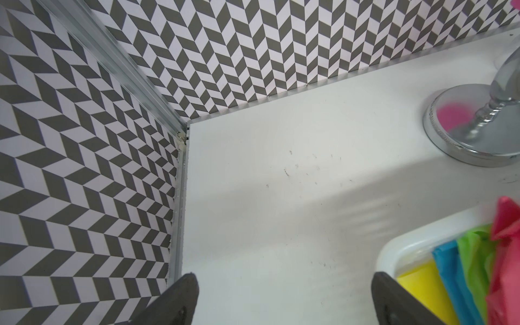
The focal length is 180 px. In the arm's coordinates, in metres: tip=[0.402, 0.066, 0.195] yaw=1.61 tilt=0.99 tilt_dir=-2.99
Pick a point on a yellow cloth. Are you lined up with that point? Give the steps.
Yellow cloth: pixel (421, 281)
Where the gripper would land, going straight down: (293, 275)
Error right in the picture ~ 0.160 m
Error up in the picture ~ -0.008 m
Picture right, in the arm's axes = (cos(yaw), sin(yaw)) = (cos(1.61), sin(1.61)) = (-0.039, 0.999)
Picture up, in the arm's axes = (-sin(yaw), cos(yaw)) = (-0.999, -0.039)
Move = error right * picture right + error up * picture up = 0.160 * (-0.039, 0.999) + (-0.008) * (-0.999, -0.039) = (0.002, 0.160) m
Target = tip + move = (0.402, 0.066) + (0.002, 0.160) = (0.404, 0.226) m
Length of the move = sqrt(0.002**2 + 0.160**2) = 0.160 m
Lined up (within 0.02 m)? 0.160 >= 0.02, so no
